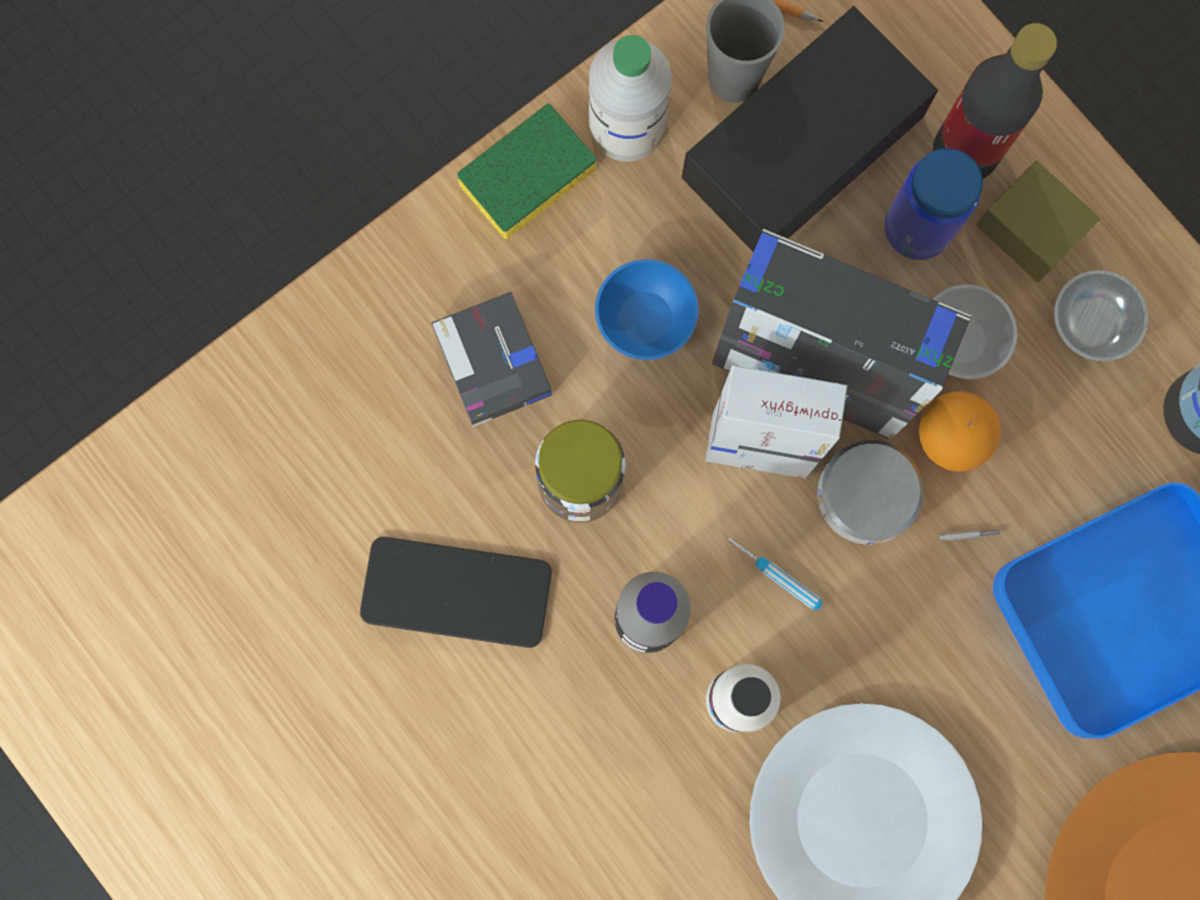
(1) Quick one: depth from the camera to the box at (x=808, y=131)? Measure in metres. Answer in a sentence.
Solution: Its depth is about 1.40 m.
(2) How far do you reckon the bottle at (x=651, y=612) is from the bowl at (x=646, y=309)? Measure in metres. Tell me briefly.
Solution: About 0.32 m apart.
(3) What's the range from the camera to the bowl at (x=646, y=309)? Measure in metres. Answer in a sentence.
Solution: The bowl at (x=646, y=309) sits about 1.44 m away.
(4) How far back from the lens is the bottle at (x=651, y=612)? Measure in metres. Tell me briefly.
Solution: Somewhere near 1.22 m.
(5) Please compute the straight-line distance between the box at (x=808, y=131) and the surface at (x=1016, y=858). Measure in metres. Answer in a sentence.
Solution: That's roughly 0.63 m.
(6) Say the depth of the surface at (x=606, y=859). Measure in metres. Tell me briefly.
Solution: 1.36 m or so.
